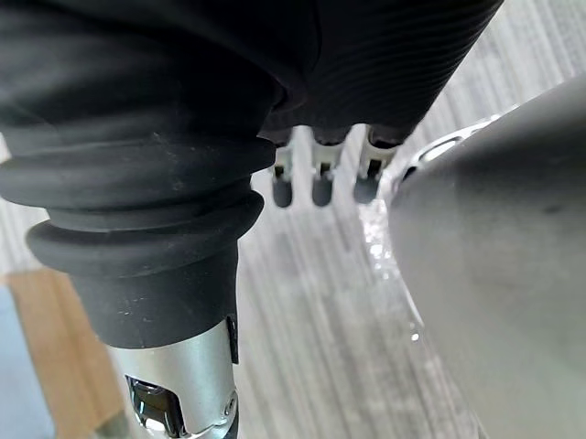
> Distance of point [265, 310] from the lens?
651mm
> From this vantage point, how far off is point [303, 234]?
591mm
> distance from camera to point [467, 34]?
70mm
